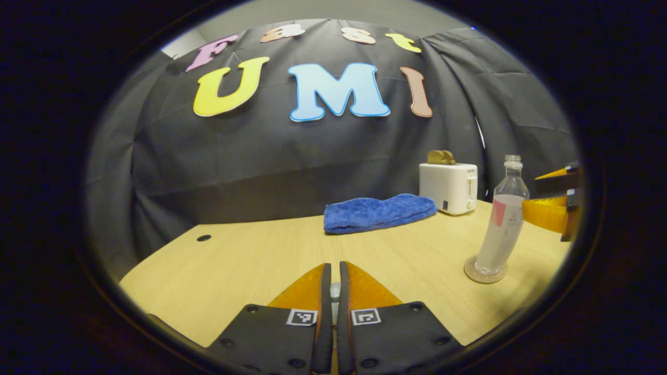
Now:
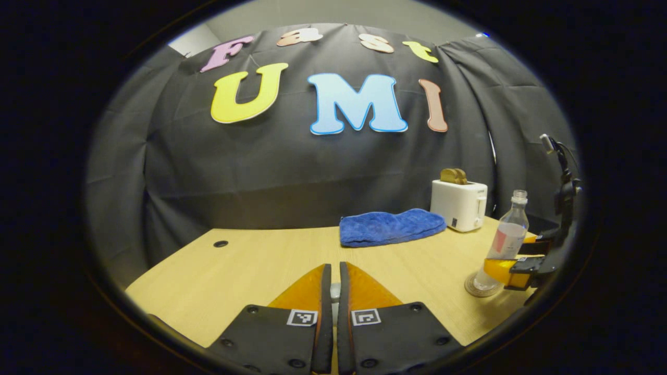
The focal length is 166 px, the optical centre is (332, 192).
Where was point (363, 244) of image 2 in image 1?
[348, 230]
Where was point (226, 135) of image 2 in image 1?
[208, 128]
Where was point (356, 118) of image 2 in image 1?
[337, 104]
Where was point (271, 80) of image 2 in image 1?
[251, 73]
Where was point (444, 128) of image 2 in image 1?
[428, 113]
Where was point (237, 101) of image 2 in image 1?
[219, 94]
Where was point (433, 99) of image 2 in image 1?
[416, 86]
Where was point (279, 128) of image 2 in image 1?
[260, 118]
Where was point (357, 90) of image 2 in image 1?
[338, 78]
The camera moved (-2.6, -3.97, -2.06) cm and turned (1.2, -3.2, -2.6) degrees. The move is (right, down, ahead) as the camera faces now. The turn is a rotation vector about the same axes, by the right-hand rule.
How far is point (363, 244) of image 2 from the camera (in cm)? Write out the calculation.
Same point in image 1: (348, 230)
Lens distortion: too large to triangulate
Depth by eye ≈ 44.0 cm
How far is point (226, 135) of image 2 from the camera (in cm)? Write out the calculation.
Same point in image 1: (208, 128)
Lens distortion: too large to triangulate
Depth by eye ≈ 51.0 cm
